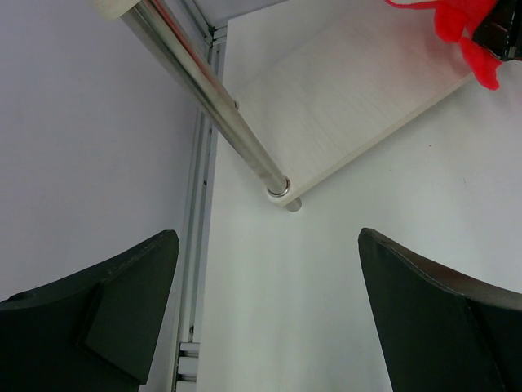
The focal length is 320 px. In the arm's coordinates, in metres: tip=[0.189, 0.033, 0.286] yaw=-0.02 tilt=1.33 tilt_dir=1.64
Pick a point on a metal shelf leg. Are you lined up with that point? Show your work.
Metal shelf leg: at (213, 101)
Going straight down, the gripper lands at: (347, 305)
Gap right in the image ≈ -0.053 m
Gap up in the image ≈ 0.122 m
Image right, in the arm's axes = (cos(yaw), sin(yaw)) = (cos(-0.02), sin(-0.02)) = (1.000, -0.020)
Image up, in the arm's axes = (-sin(yaw), cos(yaw)) = (0.020, 1.000)
Move = gap right * image right + gap up * image up = -0.053 * (1.000, -0.020) + 0.122 * (0.020, 1.000) = (-0.051, 0.123) m
New position = tip + move = (0.189, 0.033) + (-0.051, 0.123) = (0.138, 0.156) m
Distance to move = sqrt((-0.051)^2 + 0.123^2) = 0.133 m
Lined up (within 0.02 m)? 0.133 >= 0.02, so no
